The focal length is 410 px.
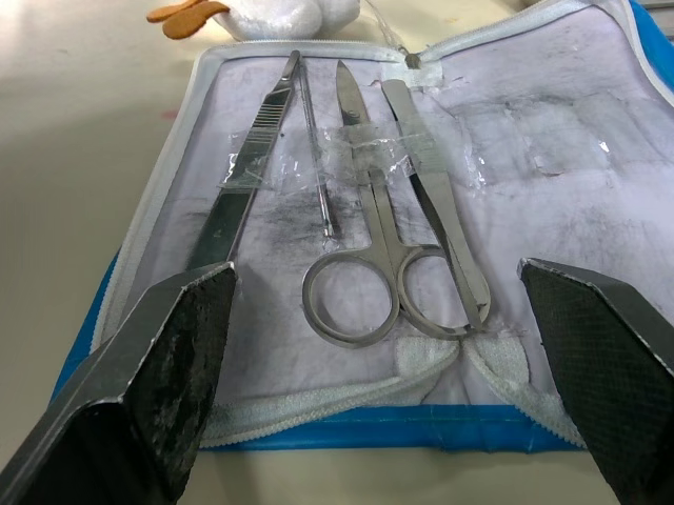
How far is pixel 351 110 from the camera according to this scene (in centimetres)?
14.2

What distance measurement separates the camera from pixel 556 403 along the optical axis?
82 millimetres

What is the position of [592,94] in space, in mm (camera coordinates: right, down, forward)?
(88, -53, 140)

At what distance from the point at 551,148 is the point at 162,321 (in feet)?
0.390

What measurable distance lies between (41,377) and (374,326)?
0.235 feet

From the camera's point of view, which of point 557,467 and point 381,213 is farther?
point 381,213

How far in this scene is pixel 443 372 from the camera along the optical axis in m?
0.088

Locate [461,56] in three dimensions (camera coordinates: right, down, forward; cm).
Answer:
(5.0, -7.6, 16.2)

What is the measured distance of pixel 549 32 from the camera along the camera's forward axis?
0.160m

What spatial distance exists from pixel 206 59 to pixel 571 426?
0.166 m

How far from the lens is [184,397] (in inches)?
2.73

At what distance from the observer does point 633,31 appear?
0.146 meters

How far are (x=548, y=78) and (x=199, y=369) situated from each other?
0.495 feet

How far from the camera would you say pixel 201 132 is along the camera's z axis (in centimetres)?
13.7

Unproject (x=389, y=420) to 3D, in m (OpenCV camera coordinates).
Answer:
(0.011, 0.034, 0.083)

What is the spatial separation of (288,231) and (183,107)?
0.068 m

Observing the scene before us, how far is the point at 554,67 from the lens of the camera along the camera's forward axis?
0.495 feet

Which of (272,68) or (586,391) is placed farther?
(272,68)

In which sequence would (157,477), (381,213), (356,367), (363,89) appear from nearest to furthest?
(157,477) < (356,367) < (381,213) < (363,89)

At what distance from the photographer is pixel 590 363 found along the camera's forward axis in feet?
0.241

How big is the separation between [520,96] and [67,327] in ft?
0.508

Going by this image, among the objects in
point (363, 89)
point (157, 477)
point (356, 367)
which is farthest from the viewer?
point (363, 89)

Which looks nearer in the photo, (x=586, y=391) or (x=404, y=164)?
(x=586, y=391)
